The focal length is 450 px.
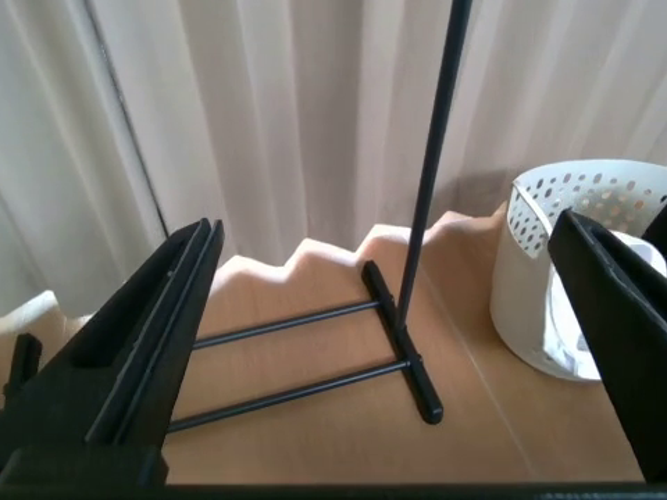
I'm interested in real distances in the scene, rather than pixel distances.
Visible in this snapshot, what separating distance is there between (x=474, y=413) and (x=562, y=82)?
737 millimetres

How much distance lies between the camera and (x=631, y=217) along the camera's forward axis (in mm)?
975

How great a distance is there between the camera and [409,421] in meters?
0.871

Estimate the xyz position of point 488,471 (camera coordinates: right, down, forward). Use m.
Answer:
(0.279, 0.398, 0.804)

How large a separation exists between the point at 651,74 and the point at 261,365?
43.65 inches

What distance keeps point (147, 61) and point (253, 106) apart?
6.96 inches

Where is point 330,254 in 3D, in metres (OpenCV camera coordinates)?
(-0.007, 0.012, 1.173)

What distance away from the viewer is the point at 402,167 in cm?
107.8

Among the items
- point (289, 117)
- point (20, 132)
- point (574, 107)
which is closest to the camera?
point (20, 132)

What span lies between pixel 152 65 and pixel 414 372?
721mm

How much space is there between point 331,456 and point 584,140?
0.976m

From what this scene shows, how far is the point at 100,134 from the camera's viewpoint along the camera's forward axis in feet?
2.483

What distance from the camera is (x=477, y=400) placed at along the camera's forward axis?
0.900 meters

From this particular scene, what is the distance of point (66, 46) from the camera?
65.7 cm

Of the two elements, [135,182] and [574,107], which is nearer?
[135,182]

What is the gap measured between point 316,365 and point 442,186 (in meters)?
0.524

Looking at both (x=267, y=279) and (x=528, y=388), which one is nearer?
(x=528, y=388)

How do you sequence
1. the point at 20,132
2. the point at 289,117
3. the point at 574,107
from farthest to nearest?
the point at 574,107 > the point at 289,117 > the point at 20,132

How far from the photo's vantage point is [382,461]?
82.0cm

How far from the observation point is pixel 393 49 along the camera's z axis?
878 millimetres

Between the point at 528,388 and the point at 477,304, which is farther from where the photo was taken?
the point at 477,304

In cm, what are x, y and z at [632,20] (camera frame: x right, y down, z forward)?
(62.2, -47.8, 91.6)

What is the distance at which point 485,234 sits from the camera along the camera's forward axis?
1242 mm
